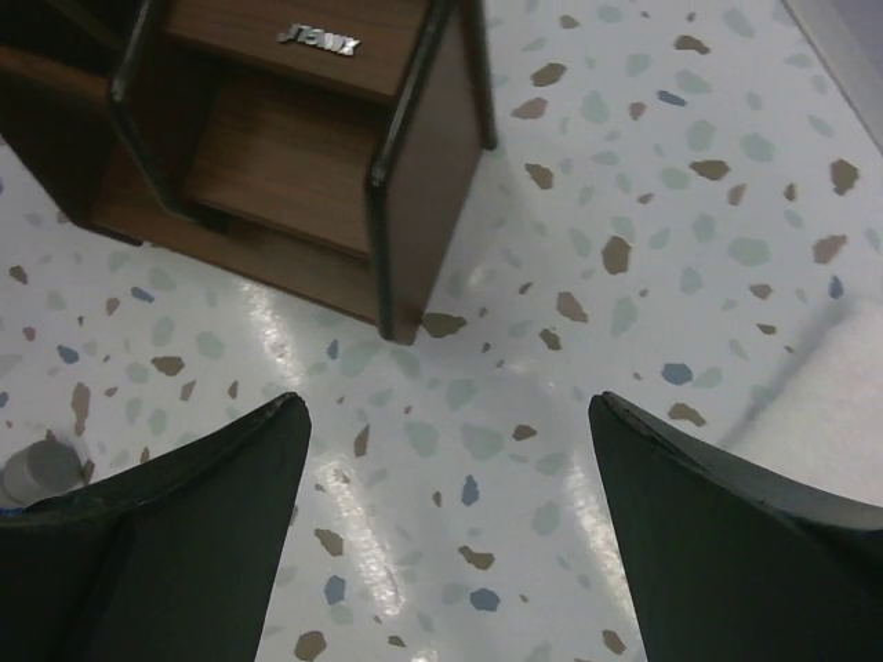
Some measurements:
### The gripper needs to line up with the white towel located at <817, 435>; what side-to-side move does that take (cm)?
right: 17.4 cm

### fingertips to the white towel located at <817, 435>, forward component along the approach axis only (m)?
0.046 m

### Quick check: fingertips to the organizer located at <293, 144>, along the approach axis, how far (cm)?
12.8 cm

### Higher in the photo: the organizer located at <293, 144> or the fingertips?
the organizer located at <293, 144>

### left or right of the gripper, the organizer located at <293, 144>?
left

